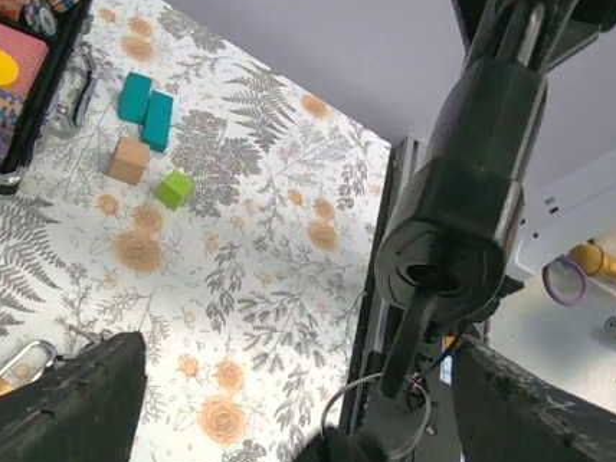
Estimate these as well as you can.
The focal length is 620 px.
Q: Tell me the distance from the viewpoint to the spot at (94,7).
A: 730 mm
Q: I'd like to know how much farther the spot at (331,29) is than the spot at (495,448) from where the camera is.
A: 715 mm
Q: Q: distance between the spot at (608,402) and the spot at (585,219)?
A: 373 mm
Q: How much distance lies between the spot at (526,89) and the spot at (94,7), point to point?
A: 692 mm
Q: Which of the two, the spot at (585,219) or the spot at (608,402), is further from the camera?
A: The spot at (608,402)
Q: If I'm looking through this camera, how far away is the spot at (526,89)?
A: 149 mm
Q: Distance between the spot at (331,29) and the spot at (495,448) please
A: 776 mm
